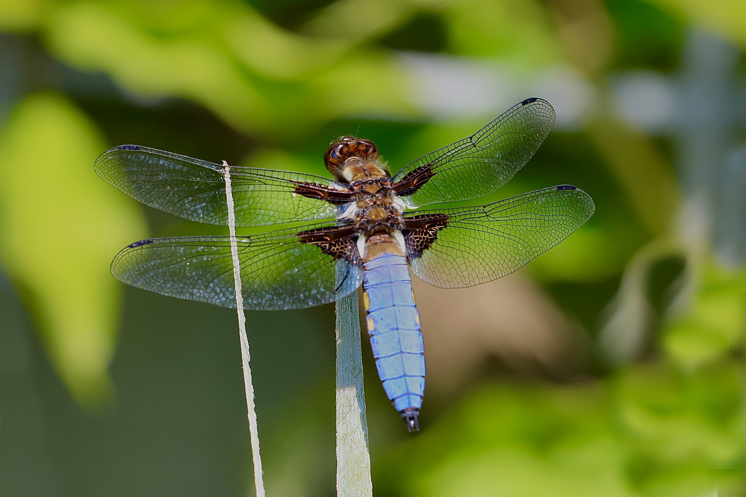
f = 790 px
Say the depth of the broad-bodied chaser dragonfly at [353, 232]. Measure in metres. 0.115 metres
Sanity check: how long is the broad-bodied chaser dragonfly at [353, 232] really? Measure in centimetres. 7.0 centimetres
